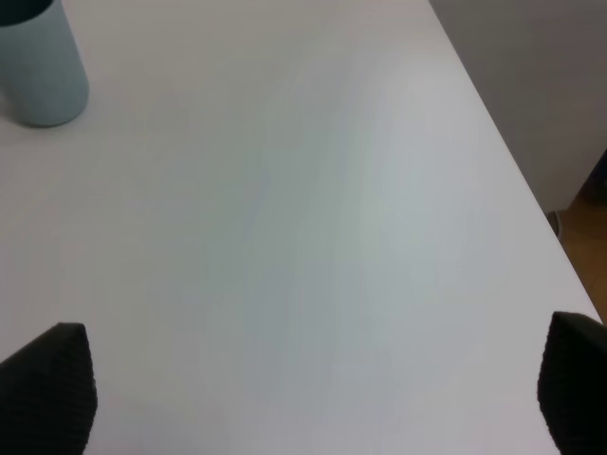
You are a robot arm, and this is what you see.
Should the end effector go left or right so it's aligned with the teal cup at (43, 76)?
I'd say left.

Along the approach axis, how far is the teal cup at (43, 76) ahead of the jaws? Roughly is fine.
Around 0.34 m forward.

